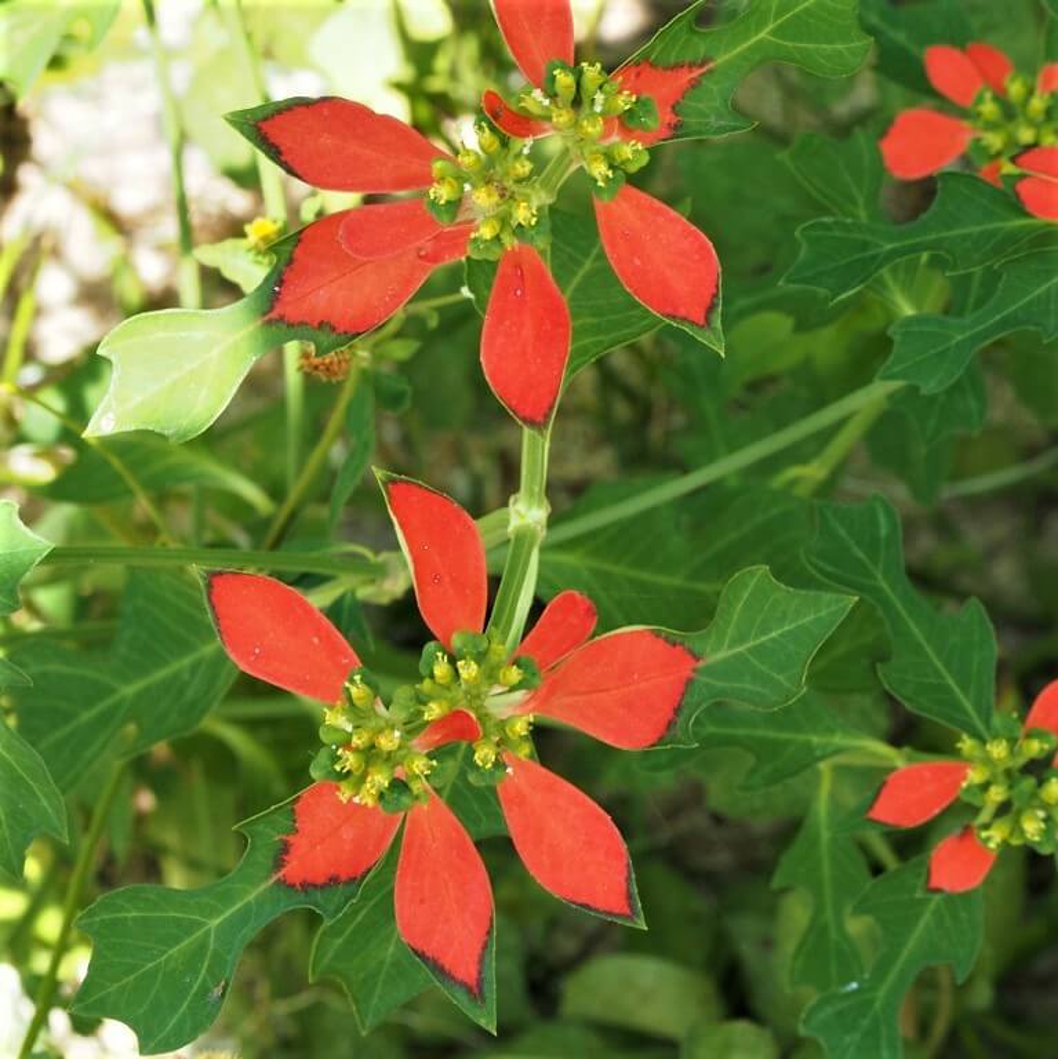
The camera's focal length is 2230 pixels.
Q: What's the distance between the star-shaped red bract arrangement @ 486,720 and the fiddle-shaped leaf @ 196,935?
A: About 6.1 cm.
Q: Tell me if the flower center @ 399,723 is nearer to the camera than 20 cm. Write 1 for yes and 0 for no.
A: 0
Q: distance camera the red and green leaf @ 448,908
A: About 36.1 cm.
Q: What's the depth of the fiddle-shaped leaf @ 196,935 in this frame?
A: About 36.9 cm.
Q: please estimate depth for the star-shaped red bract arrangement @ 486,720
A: About 36.3 cm.
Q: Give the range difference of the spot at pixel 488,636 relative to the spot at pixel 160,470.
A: About -11.5 cm.
